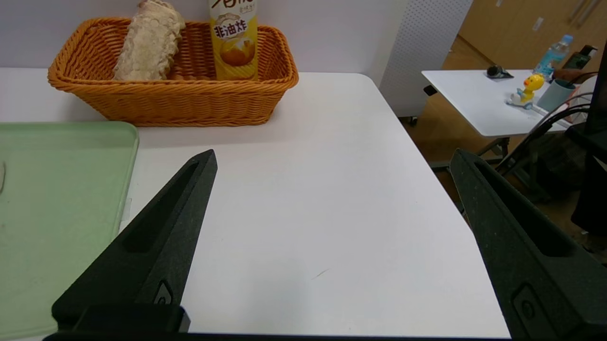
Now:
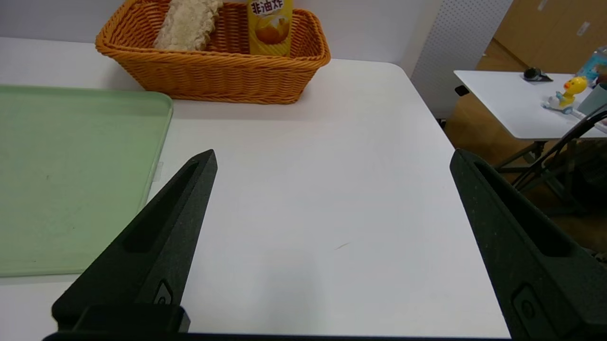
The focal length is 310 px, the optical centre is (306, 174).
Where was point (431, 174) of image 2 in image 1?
[404, 190]
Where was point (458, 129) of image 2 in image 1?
[430, 125]
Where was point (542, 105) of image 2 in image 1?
[505, 101]
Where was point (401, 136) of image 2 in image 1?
[373, 151]
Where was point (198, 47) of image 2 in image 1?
[162, 72]
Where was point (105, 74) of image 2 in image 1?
[62, 105]
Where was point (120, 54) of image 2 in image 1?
[76, 88]
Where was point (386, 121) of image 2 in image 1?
[358, 136]
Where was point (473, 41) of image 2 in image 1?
[439, 41]
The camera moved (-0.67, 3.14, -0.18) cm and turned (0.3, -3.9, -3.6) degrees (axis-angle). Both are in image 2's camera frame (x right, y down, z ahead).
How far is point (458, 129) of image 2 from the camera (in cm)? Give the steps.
Same point in image 1: (430, 125)
Lens distortion: small
Corrected for the turn = (430, 125) rotated by (-0.3, 3.9, 3.6) degrees = (458, 134)
Parallax in y = 134 - 129 = 5 px, too small to triangulate
Depth by eye ~ 186.7 cm
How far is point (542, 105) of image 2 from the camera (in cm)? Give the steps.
Same point in image 1: (505, 101)
Lens distortion: small
Corrected for the turn = (505, 101) rotated by (-0.3, 3.9, 3.6) degrees = (540, 113)
Parallax in y = 113 - 105 = 8 px, too small to triangulate
Depth by eye ~ 109.9 cm
